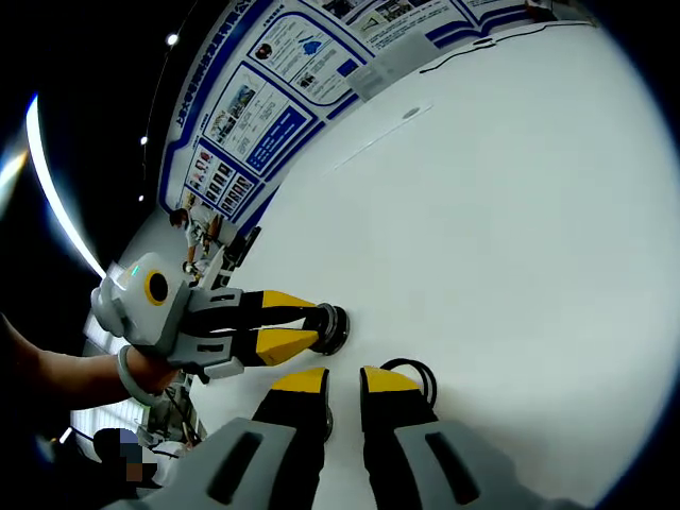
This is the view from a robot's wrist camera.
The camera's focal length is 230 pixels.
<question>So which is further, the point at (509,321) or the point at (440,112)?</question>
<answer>the point at (440,112)</answer>
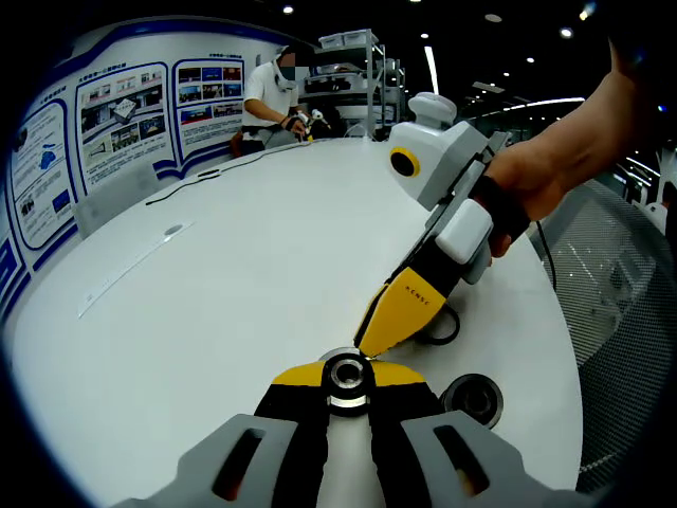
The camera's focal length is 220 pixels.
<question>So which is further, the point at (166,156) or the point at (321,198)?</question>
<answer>the point at (166,156)</answer>
